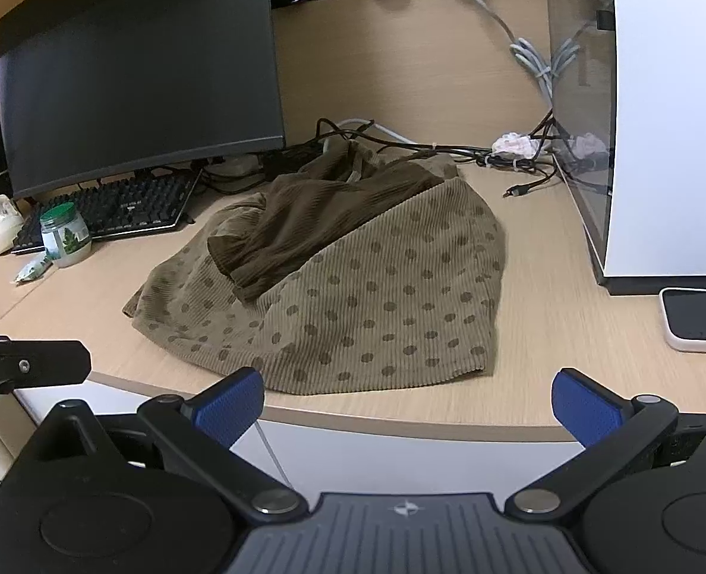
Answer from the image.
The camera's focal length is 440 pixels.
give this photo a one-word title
workspace
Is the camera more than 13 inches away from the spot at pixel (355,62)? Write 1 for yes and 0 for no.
1
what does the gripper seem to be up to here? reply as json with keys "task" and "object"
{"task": "folding or straightening", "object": "spotted brown cloth"}
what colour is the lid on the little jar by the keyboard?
bright green
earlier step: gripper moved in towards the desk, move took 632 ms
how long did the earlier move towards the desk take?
the move towards the desk took 632 ms.
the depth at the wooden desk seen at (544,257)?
From where the picture was taken, the wooden desk seen at (544,257) is about 15.3 inches away.
